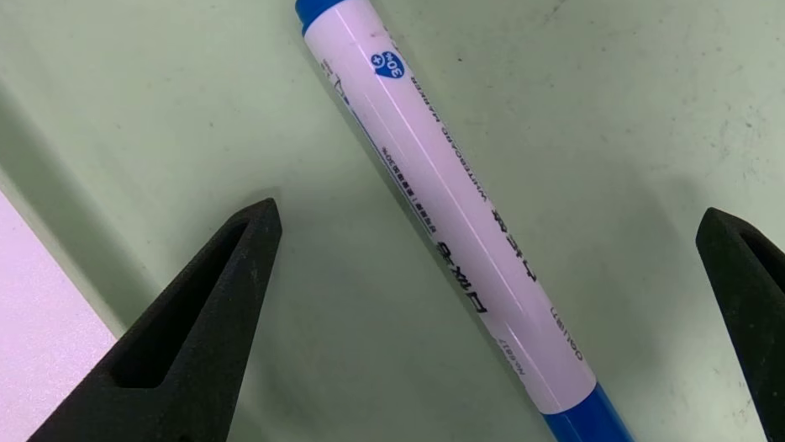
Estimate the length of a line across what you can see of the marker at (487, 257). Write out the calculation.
Real size ≈ 1.6 cm
Edges: (454, 278), (515, 241)
Size in pixels = √((515 − 454)² + (278 − 241)²) = 71 px
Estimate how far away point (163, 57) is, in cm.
12.2
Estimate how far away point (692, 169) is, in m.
0.14
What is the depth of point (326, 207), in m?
0.13
